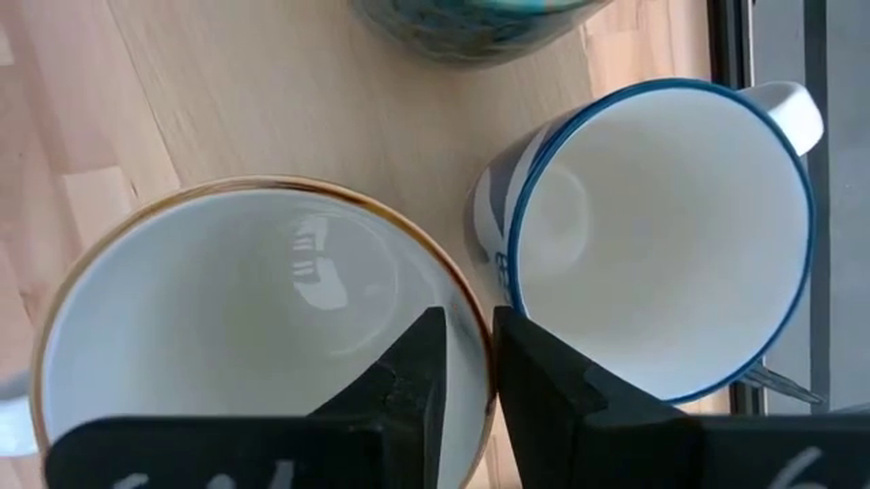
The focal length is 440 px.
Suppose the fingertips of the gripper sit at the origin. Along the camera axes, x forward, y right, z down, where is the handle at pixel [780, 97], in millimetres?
[17, 91, -62]
